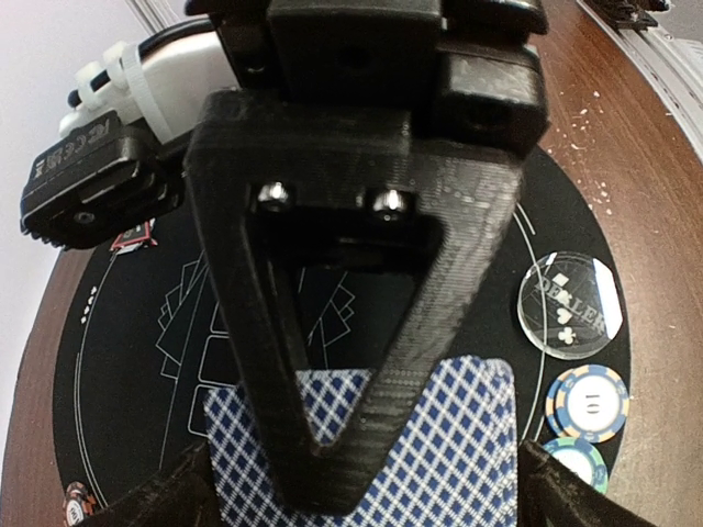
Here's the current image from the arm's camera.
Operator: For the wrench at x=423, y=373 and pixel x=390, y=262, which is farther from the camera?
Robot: no wrench in this image
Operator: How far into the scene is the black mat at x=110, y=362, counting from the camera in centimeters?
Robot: 26.0
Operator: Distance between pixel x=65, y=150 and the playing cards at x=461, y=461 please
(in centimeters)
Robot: 13.0
